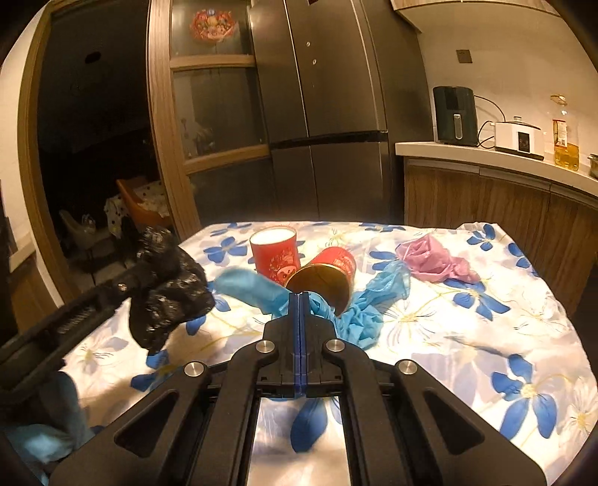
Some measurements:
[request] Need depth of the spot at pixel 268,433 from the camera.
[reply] Around 13 cm
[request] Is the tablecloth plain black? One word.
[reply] No
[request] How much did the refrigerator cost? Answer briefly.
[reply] Can't tell from the photo.
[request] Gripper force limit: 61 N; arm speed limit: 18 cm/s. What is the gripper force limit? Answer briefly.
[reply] 61 N
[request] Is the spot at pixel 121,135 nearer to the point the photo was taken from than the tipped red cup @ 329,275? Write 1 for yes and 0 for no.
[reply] 0
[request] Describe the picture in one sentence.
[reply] A robot gripper faces a table with a blue-flowered cloth holding two red cups and crumpled blue and pink material, with a kitchen counter and a large dark fridge behind.
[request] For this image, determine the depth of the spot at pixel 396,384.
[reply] Around 6 cm
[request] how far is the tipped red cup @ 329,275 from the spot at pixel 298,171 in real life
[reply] Around 100 cm
